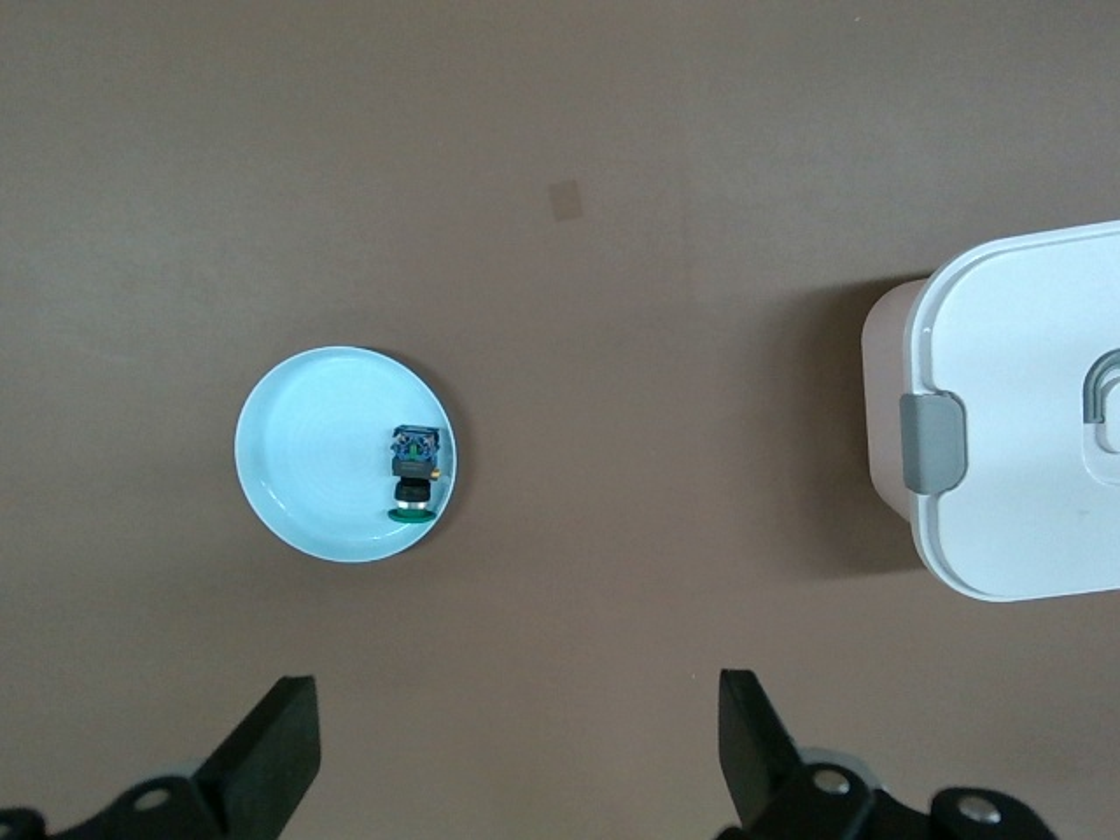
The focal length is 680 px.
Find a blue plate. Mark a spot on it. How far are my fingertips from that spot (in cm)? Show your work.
Where the fingertips would meet: at (523, 683), depth ≈ 16.4 cm
Blue plate: at (315, 455), depth ≈ 58.0 cm
Ahead = object depth - fingertip depth = 58.0 - 16.4 = 41.6 cm
Right of the fingertips ≈ -20.4 cm
Down from the fingertips ≈ -3.8 cm
Distance = √(ahead² + right² + down²) = √(41.6² + (-20.4)² + (-3.8)²) = 46.5 cm
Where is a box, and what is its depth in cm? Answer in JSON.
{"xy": [1014, 438], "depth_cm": 42.2}
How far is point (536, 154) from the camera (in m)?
0.540
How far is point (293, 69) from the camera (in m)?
0.530
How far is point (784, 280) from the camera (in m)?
0.557
